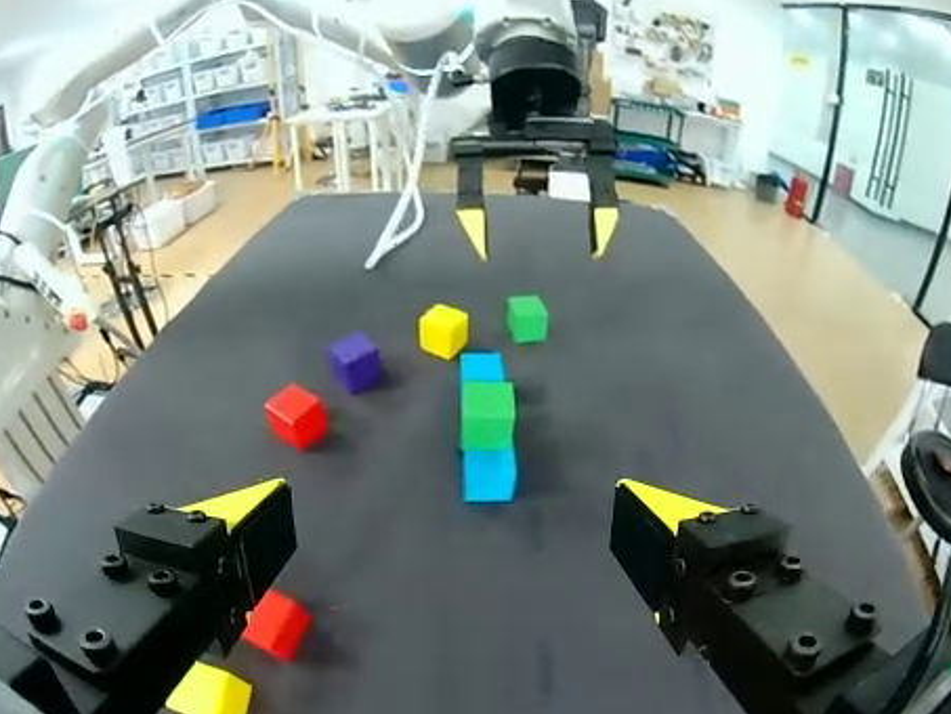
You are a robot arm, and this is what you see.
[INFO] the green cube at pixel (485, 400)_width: 2.9 cm
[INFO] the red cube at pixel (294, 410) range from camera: 28.0 cm
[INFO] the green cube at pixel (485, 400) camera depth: 25.4 cm
